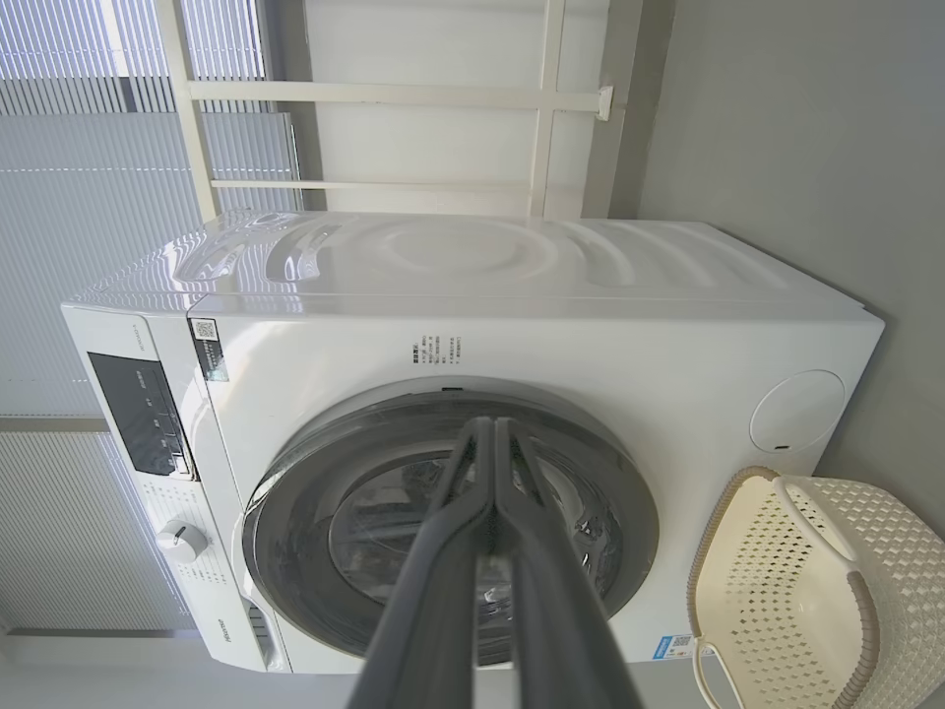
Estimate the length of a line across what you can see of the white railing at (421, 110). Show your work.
Physical size ≈ 90.9 cm
Endpoints: (177, 110), (609, 110)
Apparent size = 609 − 177 = 432 px
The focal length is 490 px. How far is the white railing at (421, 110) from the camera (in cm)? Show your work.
Depth = focal length × physical size / apparent size = 490 × 90.9 / 432 = 103.1 cm
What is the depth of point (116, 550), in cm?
173.5
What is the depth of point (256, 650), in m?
0.649
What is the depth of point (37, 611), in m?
1.866
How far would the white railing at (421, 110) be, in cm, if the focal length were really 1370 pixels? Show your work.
Depth = focal length × physical size / apparent size = 1370 × 90.9 / 432 = 288.3 cm
